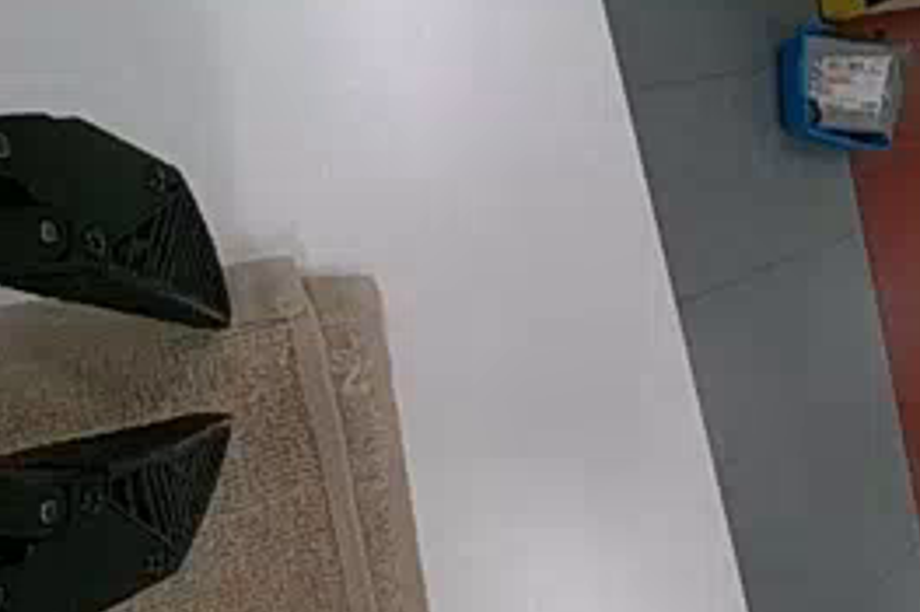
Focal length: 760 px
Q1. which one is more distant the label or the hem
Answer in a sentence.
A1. The label is deeper.

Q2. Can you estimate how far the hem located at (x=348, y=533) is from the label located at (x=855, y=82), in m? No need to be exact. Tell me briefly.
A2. About 1.72 m, straight-line.

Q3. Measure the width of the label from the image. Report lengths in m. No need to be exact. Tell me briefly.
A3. Somewhere near 0.16 m.

